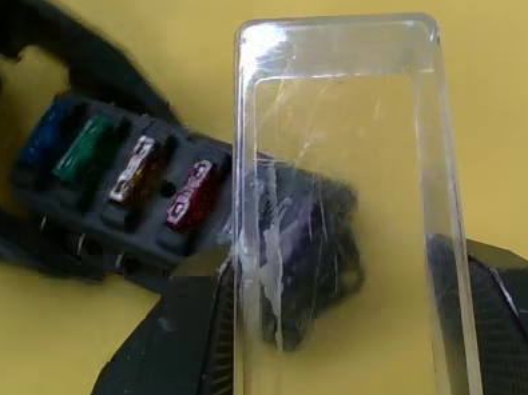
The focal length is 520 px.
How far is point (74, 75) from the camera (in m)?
0.178
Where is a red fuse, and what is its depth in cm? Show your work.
Location: (190, 208)
Endpoints: (177, 230), (214, 167)
Apparent size = sqrt((214 - 177)^2 + (230 - 167)^2) = 73 px
Actual size ≈ 2.2 cm
Depth = focal length * actual size / apparent size = 520 * 2.2 / 73 = 15.7 cm
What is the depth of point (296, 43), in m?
0.105
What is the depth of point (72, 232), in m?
0.164
